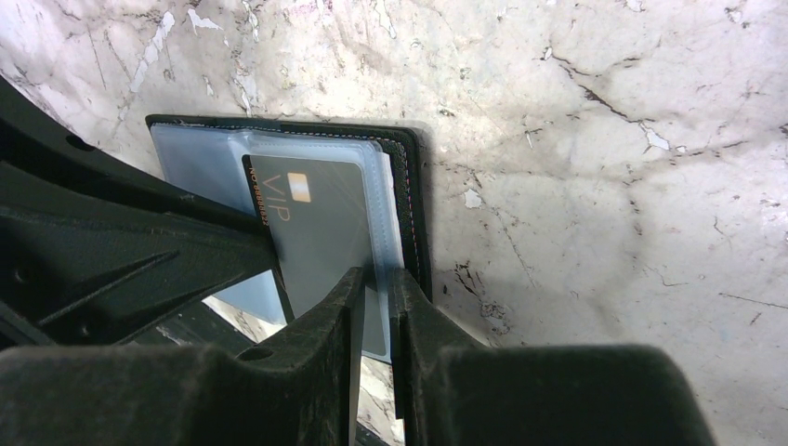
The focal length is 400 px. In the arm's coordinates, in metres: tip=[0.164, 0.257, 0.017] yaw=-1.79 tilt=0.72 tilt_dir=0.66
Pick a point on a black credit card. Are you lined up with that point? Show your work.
Black credit card: at (308, 190)
Where the gripper would land if lowered straight down: (379, 274)
Gap right in the picture ≈ -0.028 m
Gap up in the picture ≈ 0.029 m
Picture right, in the arm's axes = (cos(yaw), sin(yaw)) = (cos(-1.79), sin(-1.79)) = (-0.217, -0.976)
Picture up, in the arm's axes = (-sin(yaw), cos(yaw)) = (0.976, -0.217)
Move = gap right × picture right + gap up × picture up = -0.028 × (-0.217, -0.976) + 0.029 × (0.976, -0.217) = (0.034, 0.021) m
Target = tip + move = (0.164, 0.257) + (0.034, 0.021) = (0.198, 0.278) m
Distance to move = √(0.034² + 0.021²) = 0.040 m
Lined up (within 0.02 m)? 0.040 ≥ 0.02, so no
